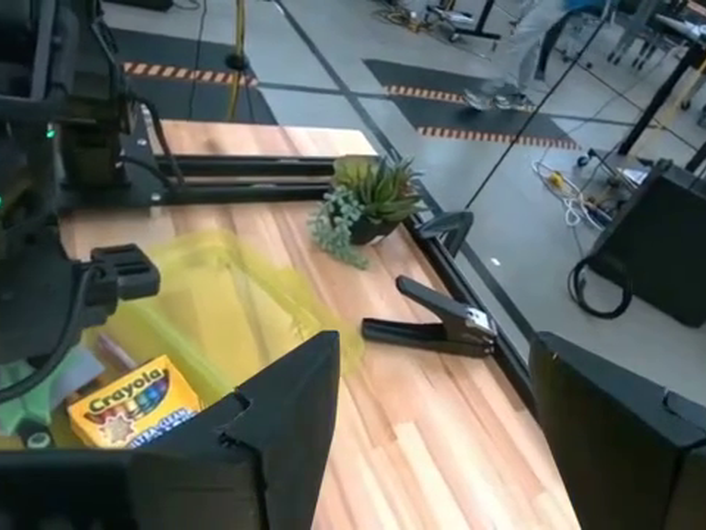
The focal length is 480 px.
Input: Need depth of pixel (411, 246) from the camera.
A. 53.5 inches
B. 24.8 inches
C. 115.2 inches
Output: B.
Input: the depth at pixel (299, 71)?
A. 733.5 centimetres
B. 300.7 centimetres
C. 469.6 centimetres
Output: B.
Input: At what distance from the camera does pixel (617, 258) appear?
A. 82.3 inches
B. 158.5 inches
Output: A.
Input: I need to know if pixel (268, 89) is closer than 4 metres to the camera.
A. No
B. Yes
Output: B.
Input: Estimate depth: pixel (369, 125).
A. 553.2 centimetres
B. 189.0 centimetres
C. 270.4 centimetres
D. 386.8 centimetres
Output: C.
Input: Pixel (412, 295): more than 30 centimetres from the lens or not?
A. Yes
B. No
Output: A.
